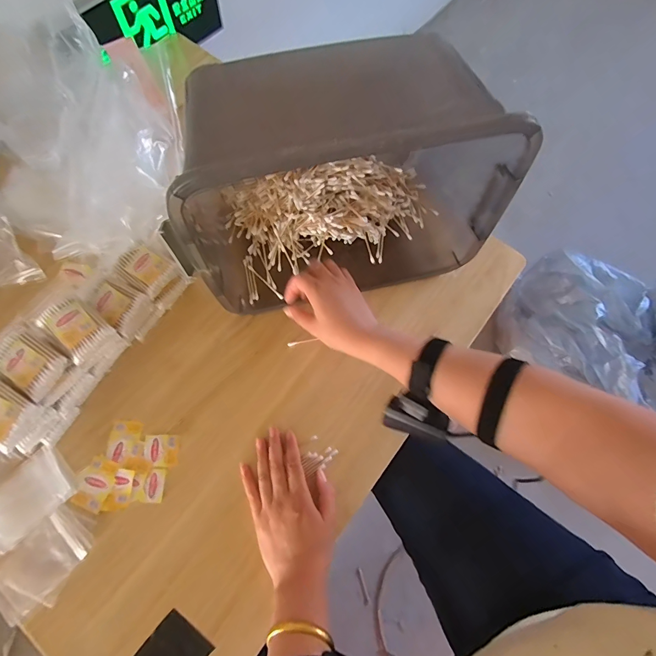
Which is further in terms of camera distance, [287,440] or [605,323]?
[605,323]

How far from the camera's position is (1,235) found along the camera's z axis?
19.19 inches

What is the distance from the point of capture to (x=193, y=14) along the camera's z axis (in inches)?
28.11

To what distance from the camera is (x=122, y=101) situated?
0.498 m

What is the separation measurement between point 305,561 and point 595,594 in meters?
0.284

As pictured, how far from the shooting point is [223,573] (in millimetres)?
436

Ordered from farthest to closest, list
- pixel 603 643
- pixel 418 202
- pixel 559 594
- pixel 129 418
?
pixel 418 202 → pixel 129 418 → pixel 559 594 → pixel 603 643

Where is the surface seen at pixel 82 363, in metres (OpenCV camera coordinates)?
(-0.282, 0.041, 0.424)

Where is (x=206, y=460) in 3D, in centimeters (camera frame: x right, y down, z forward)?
(-15.5, 17.0, 47.2)

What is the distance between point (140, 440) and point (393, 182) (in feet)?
1.653

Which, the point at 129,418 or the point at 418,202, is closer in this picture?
the point at 129,418

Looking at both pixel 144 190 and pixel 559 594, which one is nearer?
pixel 559 594

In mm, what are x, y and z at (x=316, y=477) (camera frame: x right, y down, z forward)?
(-14, 184, 454)

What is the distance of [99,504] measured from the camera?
1.466 feet

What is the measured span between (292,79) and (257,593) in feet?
1.932

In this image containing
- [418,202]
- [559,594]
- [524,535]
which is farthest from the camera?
[418,202]

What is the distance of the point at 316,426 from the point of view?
1.587ft

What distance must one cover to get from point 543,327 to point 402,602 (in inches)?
29.06

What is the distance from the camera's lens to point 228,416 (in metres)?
0.493

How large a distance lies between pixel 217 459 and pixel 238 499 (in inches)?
2.22

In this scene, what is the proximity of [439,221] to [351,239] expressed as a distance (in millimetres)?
137

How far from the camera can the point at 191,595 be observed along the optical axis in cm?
42.6

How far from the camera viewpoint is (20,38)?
0.512 metres
